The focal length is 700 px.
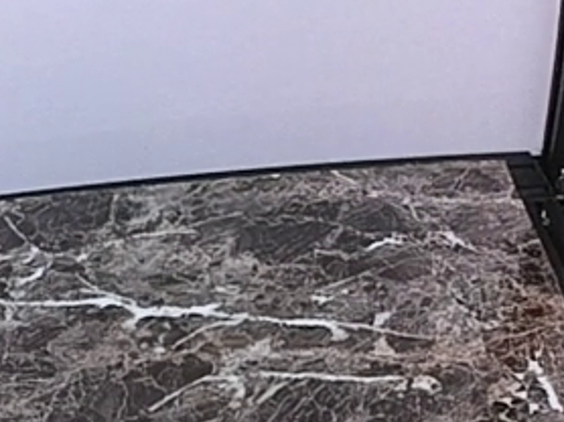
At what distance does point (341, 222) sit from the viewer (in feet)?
1.66

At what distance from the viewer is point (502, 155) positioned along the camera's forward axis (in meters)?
0.58

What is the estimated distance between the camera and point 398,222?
0.50 m

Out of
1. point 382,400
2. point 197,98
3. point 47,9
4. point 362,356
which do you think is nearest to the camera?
point 382,400

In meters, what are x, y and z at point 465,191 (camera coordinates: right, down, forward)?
(0.141, -0.016, 0.523)

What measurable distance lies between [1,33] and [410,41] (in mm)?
322

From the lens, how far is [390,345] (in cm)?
41.0

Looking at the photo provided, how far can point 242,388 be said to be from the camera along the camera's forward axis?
39.2cm

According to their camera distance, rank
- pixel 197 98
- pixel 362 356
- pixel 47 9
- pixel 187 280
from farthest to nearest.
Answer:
pixel 197 98 > pixel 47 9 > pixel 187 280 > pixel 362 356

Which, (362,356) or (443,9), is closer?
(362,356)

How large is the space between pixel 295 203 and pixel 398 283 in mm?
113

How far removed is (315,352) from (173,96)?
25.1cm

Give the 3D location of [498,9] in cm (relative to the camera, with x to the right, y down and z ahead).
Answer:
(17.1, -15.9, 51.6)

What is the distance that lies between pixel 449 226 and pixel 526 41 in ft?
0.56

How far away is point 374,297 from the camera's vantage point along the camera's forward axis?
1.454 ft

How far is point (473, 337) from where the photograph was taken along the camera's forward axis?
409 mm

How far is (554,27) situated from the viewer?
525 mm

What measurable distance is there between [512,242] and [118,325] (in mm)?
276

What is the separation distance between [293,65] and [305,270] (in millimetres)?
171

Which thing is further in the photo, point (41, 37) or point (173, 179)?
point (173, 179)

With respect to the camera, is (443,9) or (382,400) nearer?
(382,400)

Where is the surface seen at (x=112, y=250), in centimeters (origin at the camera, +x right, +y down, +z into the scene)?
(-12.4, 2.9, 49.9)

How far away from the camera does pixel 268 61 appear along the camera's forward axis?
539mm
